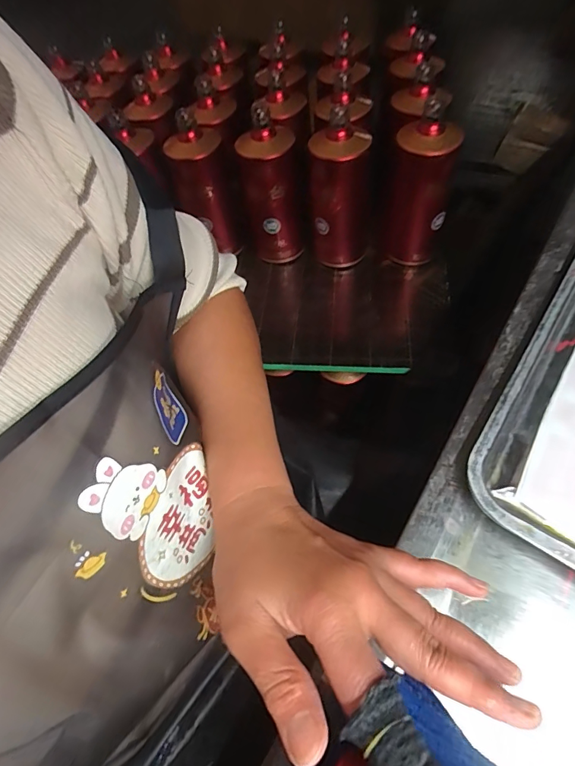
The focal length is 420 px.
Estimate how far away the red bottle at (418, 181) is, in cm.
58.2
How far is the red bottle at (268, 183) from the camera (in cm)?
62.1
